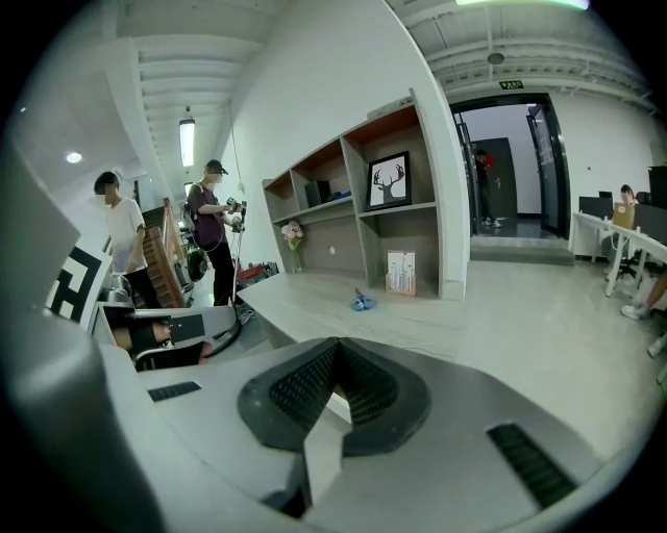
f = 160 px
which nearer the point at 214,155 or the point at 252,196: the point at 252,196
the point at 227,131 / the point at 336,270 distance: 2.45 m
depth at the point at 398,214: 0.55 m
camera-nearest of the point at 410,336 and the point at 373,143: the point at 410,336
